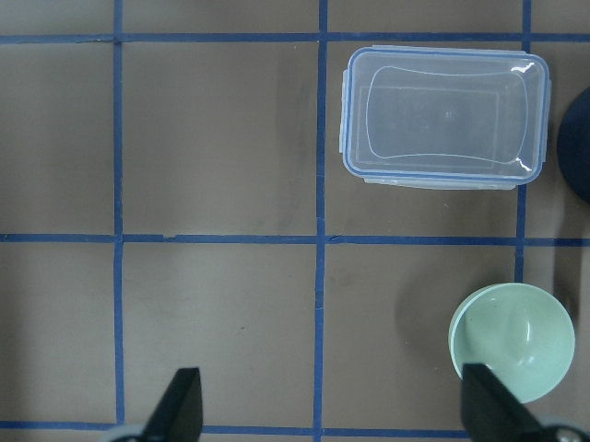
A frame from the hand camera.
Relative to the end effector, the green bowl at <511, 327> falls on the right.
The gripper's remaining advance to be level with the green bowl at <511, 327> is 34.3 centimeters.
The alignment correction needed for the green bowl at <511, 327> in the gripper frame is 24.4 centimeters to the right and 10.2 centimeters down.
